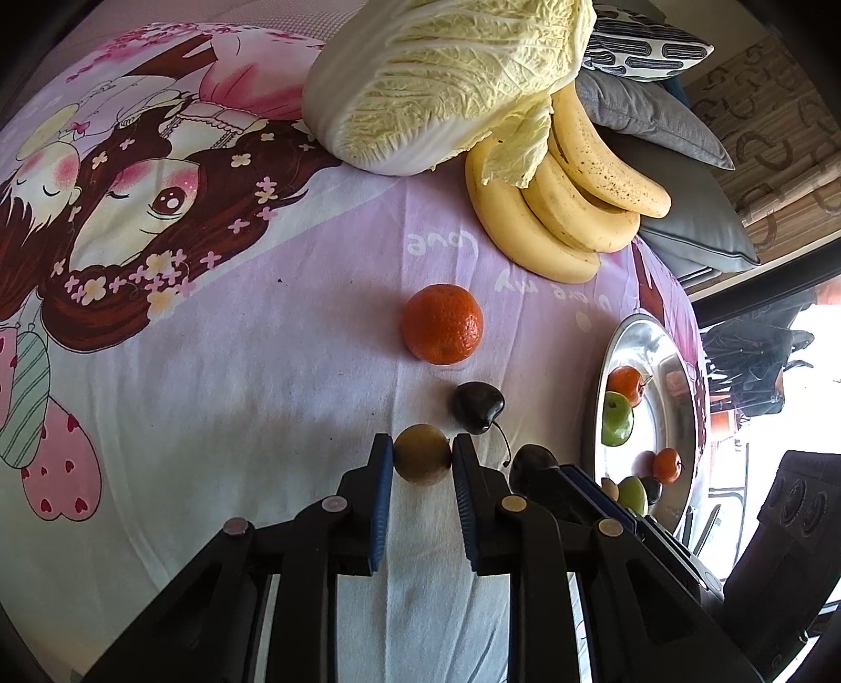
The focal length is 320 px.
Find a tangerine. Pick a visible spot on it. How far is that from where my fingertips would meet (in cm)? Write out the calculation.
Where the fingertips would meet: at (418, 445), depth ≈ 13.1 cm
Tangerine: at (442, 326), depth ≈ 14.1 cm
Ahead = object depth − fingertip depth = 14.1 − 13.1 = 1.0 cm
Right of the fingertips ≈ 1.0 cm
Down from the fingertips ≈ -5.0 cm
Straight-line distance = √(ahead² + right² + down²) = √(1.0² + 1.0² + (-5.0)²) = 5.2 cm
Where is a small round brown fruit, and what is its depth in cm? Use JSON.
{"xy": [421, 446], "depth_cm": 11.7}
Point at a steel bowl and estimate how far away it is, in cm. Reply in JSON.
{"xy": [664, 418], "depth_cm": 27.6}
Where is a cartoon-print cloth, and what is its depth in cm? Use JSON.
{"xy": [205, 285], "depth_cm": 12.3}
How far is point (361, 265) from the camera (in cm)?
16.0
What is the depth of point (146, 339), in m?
0.106
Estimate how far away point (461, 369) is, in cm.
17.6
